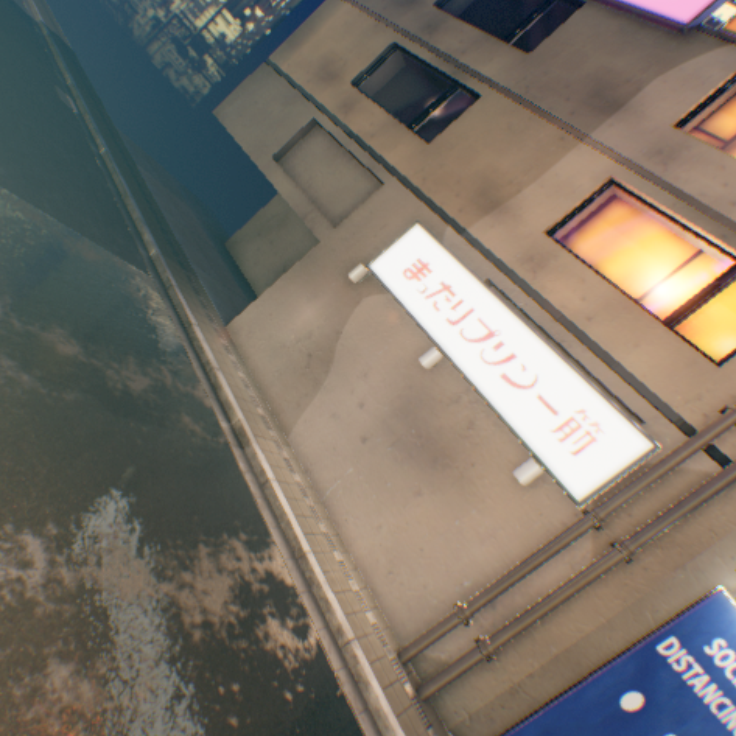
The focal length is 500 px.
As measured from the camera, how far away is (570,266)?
9.64 meters

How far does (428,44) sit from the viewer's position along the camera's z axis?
1273 cm

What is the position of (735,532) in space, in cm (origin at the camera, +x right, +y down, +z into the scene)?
(507, 225, 775)

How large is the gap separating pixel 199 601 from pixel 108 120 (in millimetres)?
18916

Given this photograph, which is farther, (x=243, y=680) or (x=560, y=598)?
(x=560, y=598)

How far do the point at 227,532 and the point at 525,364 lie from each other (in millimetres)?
5721

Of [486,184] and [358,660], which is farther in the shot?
[486,184]

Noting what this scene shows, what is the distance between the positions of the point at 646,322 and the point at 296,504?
6.79 m

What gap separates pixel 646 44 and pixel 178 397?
11722 mm

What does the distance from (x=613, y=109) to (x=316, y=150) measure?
7.32 metres

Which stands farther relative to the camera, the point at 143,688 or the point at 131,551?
the point at 131,551

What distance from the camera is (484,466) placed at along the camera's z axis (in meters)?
9.20

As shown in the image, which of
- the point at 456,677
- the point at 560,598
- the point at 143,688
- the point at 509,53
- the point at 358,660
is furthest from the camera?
the point at 509,53

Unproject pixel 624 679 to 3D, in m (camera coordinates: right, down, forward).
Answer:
(3.75, 4.57, 8.26)

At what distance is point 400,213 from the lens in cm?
1147

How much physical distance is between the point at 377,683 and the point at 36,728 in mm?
4952

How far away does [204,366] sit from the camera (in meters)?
10.2

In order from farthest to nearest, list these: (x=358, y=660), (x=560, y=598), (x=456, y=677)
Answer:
1. (x=456, y=677)
2. (x=560, y=598)
3. (x=358, y=660)

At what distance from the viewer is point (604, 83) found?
34.3 feet

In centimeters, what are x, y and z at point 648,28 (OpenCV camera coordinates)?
(581, -713, 1044)

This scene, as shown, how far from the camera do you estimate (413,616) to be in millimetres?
8943

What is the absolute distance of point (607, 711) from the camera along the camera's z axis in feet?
27.6

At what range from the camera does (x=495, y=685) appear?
825cm
